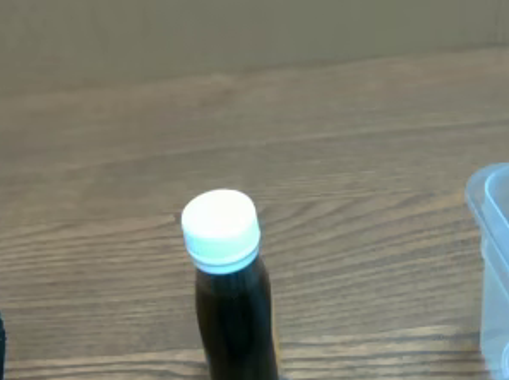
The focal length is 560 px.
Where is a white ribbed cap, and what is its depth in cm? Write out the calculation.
Location: (221, 233)
Edges: (186, 238), (258, 224)
Span in pixels = sqrt((258 - 186)^2 + (238 - 224)^2) = 73 px
Physical span: about 2.8 cm
Depth = focal length * physical span / span in pixels = 560 * 2.8 / 73 = 21.5 cm
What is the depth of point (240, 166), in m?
0.453
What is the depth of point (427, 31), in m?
0.596
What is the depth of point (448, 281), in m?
0.321
